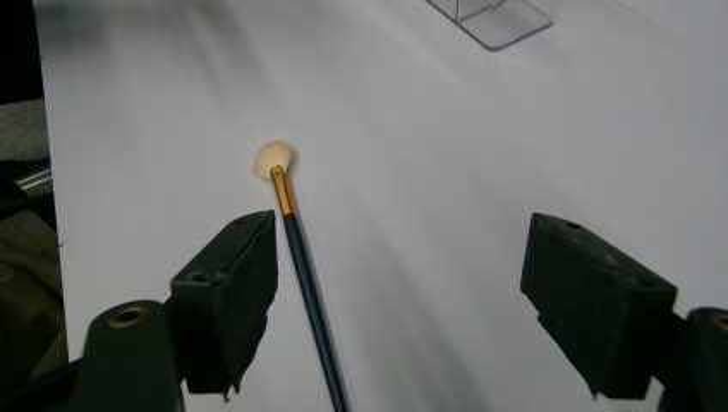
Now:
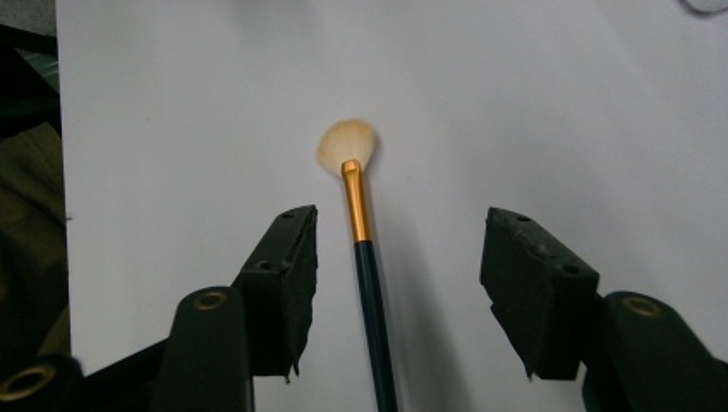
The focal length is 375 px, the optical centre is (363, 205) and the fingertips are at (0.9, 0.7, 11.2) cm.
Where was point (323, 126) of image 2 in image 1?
[256, 148]
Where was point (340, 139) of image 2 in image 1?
[267, 154]
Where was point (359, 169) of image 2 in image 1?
[282, 171]
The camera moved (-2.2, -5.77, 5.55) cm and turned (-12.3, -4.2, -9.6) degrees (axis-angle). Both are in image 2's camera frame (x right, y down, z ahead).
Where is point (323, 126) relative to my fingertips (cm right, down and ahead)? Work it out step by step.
Same point in image 1: (256, 148)
Lens distortion: small
Corrected for the turn = (256, 148) rotated by (12.3, 4.2, 9.6) degrees = (298, 48)
Disparity in y = 48 − 126 = -78 px
Pixels from centre = 48 − 205 = -157 px
Depth = (focal length × move down − pixels from centre × move ahead) ÷ disparity = (375 × (-5.77) − (-157) × 5.55) ÷ (-78) = (-2163.75 − (-871.35)) ÷ (-78) = -1292.4 ÷ (-78) = 16.6 cm
Right of the camera = (x − centre x) × depth ÷ focal length = (323 − 363) × 16.6 ÷ 375 = -1.8 cm
Down from the camera = (y − centre y) × depth ÷ focal length = (126 − 205) × 16.6 ÷ 375 = -3.5 cm
Offset = (right, down, depth) − fingertips = (-1.8, -3.5, 16.6) − (0.9, 0.7, 11.2) = (-2.7, -4.2, 5.4) cm
Between the fingers? no
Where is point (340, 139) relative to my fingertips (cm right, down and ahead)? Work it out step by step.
Same point in image 1: (267, 154)
Lens distortion: small
Corrected for the turn = (267, 154) rotated by (12.3, 4.2, 9.6) degrees = (308, 56)
Disparity in y = 56 − 139 = -83 px
Pixels from centre = 56 − 205 = -149 px
Depth = (focal length × move down − pixels from centre × move ahead) ÷ disparity = (375 × (-5.77) − (-149) × 5.55) ÷ (-83) = (-2163.75 − (-826.95)) ÷ (-83) = -1336.8 ÷ (-83) = 16.1 cm
Right of the camera = (x − centre x) × depth ÷ focal length = (340 − 363) × 16.1 ÷ 375 = -1.0 cm
Down from the camera = (y − centre y) × depth ÷ focal length = (139 − 205) × 16.1 ÷ 375 = -2.8 cm
Offset = (right, down, depth) − fingertips = (-1.0, -2.8, 16.1) − (0.9, 0.7, 11.2) = (-1.9, -3.5, 4.9) cm
Between the fingers? no
